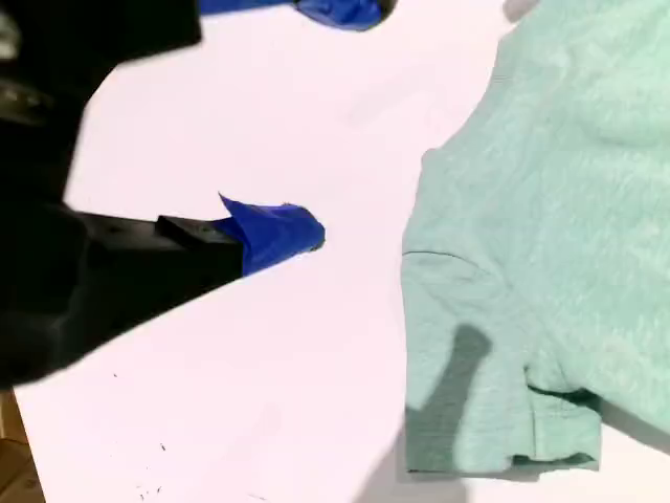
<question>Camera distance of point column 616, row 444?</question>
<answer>Approximately 10.5 cm.</answer>
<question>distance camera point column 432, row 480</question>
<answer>Estimated at 12.7 cm.</answer>
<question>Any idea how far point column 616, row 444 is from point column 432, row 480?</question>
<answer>It comes to 5.2 cm.</answer>
